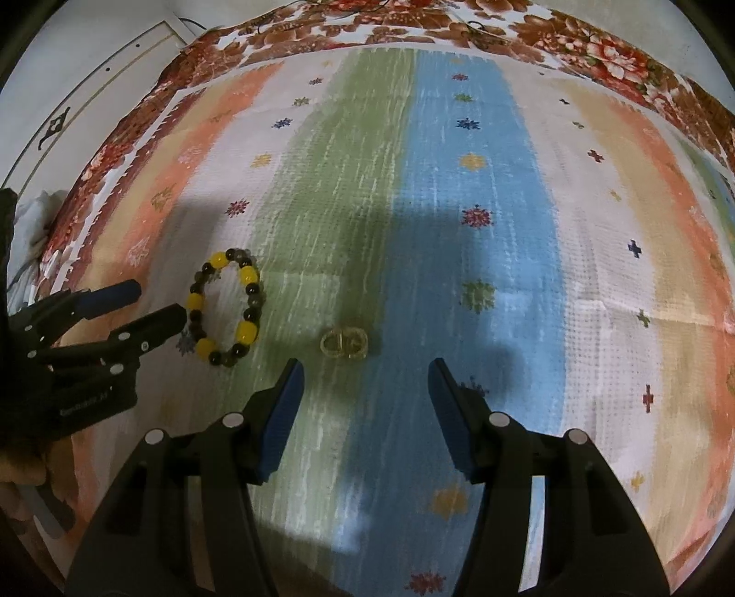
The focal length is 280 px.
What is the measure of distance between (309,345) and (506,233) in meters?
0.146

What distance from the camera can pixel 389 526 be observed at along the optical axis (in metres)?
0.115

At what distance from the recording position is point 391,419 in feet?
0.460

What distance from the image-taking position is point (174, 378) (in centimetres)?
16.4

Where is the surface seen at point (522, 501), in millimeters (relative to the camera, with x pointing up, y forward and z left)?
(-45, 43, -34)

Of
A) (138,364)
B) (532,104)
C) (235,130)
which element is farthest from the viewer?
(235,130)

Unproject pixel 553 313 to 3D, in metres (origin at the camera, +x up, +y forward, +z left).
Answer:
(-0.010, 0.146, -0.113)

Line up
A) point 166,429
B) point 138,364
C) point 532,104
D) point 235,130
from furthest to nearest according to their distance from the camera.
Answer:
point 235,130, point 532,104, point 166,429, point 138,364

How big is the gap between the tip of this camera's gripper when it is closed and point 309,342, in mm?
50

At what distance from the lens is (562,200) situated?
0.571ft

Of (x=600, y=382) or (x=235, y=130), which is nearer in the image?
(x=600, y=382)

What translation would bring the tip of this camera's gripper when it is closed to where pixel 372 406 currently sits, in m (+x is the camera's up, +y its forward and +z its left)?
(-0.022, 0.015, -0.002)

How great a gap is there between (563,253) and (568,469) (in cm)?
15.5

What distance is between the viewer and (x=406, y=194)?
195mm

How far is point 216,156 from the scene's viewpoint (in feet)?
0.839

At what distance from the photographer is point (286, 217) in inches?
7.96

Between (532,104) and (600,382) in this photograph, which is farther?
(532,104)

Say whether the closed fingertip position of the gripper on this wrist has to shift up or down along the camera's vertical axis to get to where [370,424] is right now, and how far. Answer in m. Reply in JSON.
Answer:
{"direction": "down", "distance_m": 0.031}

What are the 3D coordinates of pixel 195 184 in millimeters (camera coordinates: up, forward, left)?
(120, 242, 183)

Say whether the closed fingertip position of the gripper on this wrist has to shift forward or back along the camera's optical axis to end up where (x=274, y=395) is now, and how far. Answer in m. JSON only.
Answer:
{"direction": "back", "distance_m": 0.041}

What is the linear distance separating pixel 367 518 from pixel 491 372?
10.7cm

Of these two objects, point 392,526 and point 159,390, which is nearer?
point 392,526

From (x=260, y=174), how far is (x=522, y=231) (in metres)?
0.223

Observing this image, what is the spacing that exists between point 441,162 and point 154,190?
0.333 m

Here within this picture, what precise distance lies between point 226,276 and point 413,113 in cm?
22.9

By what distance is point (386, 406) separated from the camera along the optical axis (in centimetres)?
14.3

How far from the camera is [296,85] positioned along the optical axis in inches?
11.69
